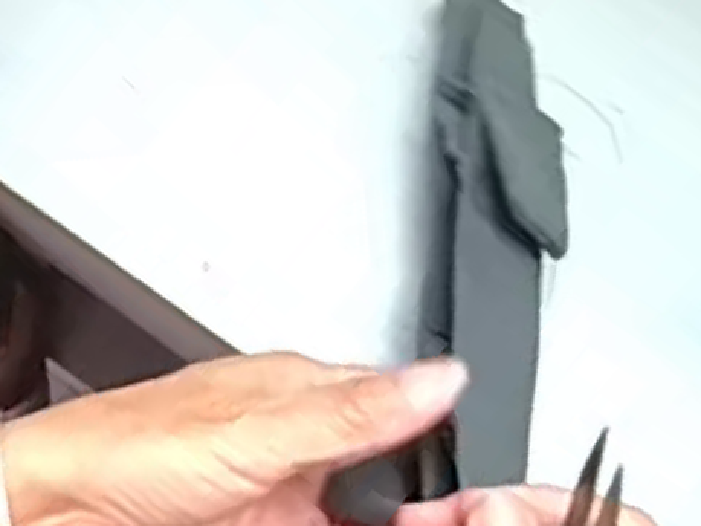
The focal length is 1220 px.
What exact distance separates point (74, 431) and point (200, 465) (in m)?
0.035

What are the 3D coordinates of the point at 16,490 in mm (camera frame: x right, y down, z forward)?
(-87, 59, 310)

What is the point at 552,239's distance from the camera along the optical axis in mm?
385

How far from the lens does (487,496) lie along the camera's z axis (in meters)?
0.302

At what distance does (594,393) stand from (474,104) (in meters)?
0.185

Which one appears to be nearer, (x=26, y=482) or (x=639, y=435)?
(x=26, y=482)

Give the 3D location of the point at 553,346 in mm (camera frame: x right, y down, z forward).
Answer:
(87, 36, 526)

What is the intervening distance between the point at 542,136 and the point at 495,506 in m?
0.146

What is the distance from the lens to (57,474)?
0.310 metres

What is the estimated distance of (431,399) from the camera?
0.322 metres

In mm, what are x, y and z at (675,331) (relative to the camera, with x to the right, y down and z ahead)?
(134, 28, 512)

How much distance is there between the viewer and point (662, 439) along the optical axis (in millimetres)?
508

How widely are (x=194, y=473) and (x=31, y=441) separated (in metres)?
0.045

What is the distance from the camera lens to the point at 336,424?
0.317 meters

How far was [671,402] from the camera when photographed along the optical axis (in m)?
0.509

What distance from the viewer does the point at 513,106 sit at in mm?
399

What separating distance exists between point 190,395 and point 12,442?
0.159 feet

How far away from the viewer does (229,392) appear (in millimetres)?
327

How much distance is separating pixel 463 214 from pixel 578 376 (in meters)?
0.180
